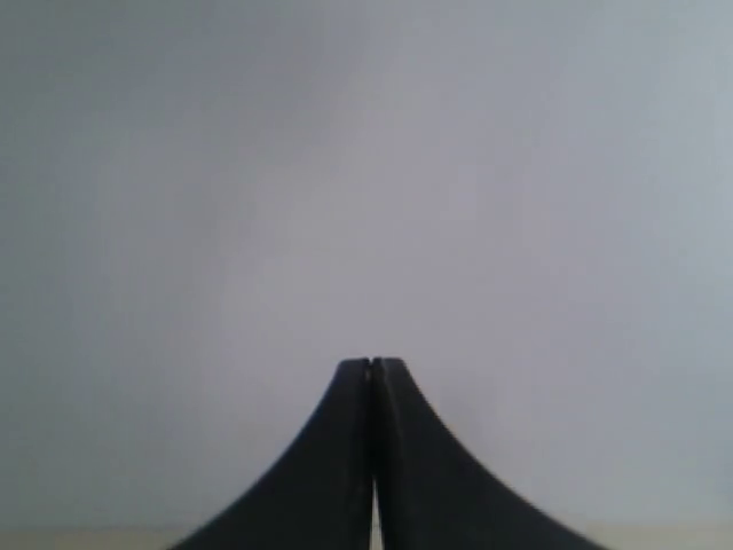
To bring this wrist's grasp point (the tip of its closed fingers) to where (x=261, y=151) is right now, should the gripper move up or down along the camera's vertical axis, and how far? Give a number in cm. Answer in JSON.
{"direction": "up", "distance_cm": 13.8}

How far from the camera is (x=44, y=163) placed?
563 millimetres

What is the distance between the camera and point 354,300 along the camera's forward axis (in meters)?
0.68

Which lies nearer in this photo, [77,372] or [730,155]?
[77,372]

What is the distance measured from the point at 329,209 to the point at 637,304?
1.477ft

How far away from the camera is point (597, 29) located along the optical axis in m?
0.66

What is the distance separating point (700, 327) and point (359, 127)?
57.7 centimetres

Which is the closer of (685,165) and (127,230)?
(127,230)

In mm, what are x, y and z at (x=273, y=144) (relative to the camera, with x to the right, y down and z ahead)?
(-100, -114, 616)

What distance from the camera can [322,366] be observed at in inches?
26.88

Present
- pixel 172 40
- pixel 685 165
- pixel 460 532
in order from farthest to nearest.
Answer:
pixel 685 165 > pixel 172 40 > pixel 460 532

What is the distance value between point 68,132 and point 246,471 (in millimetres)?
428

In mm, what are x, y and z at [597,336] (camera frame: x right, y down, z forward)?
(317, 119, 772)

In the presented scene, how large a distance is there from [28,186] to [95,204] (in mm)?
62

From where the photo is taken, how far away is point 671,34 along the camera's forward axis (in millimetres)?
683

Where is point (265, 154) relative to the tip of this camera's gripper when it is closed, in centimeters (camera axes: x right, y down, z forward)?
(-11.0, -13.6, 49.6)

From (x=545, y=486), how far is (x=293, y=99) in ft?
2.07

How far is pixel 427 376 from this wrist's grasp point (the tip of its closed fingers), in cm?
62.6

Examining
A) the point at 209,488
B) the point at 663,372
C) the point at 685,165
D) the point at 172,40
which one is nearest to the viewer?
the point at 172,40

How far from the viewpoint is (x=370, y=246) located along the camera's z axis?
0.67 m

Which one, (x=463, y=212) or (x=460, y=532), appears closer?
(x=460, y=532)

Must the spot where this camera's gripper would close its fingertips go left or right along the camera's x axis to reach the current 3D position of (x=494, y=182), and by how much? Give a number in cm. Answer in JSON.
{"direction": "right", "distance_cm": 15.5}

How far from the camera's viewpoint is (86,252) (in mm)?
587

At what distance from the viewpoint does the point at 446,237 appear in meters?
0.69

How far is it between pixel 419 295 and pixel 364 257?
0.09 metres

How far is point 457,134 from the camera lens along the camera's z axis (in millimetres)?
660

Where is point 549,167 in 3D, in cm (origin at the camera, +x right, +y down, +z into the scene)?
(22.7, -10.0, 69.4)
